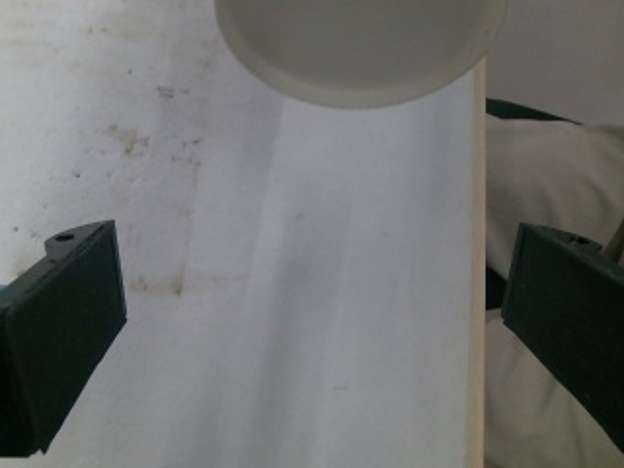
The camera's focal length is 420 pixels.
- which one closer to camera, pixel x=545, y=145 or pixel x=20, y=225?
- Pixel x=20, y=225.
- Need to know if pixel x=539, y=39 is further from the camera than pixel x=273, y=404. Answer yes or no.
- Yes.
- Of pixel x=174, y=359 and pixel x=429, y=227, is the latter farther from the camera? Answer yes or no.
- Yes.
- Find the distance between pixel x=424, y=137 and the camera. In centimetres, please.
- Approximately 22.8 cm.
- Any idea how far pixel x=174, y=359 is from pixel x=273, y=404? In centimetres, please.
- Approximately 4.8 cm.
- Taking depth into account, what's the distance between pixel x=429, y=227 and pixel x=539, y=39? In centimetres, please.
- Approximately 110.4 cm.
